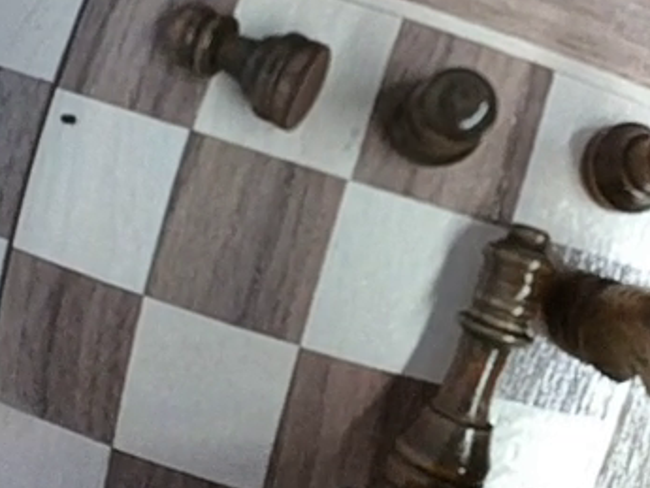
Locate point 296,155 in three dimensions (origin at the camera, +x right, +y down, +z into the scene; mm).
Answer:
(-5, -15, 110)

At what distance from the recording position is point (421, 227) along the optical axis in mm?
110

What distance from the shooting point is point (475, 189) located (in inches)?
4.31

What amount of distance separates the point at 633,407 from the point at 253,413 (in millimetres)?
73

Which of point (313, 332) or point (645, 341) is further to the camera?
point (313, 332)

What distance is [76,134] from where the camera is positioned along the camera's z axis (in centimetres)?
11.1

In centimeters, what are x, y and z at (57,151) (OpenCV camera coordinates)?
(-5.0, -1.6, 11.1)

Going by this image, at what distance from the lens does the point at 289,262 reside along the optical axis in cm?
11.1

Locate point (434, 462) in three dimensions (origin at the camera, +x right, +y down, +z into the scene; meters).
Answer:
(0.017, 0.036, 0.098)

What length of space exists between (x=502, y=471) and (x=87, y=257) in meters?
0.09

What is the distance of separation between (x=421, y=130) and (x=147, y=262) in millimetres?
54

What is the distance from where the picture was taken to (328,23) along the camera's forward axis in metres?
0.11

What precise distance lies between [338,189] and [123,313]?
4.5cm

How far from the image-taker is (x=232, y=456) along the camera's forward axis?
11.4 cm

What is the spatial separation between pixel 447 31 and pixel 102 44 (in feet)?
0.21

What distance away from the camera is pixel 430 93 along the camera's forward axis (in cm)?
8.4

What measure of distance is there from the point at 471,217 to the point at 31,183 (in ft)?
0.27

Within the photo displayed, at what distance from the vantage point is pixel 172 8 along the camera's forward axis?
10.9 cm

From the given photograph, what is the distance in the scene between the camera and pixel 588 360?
0.10 metres
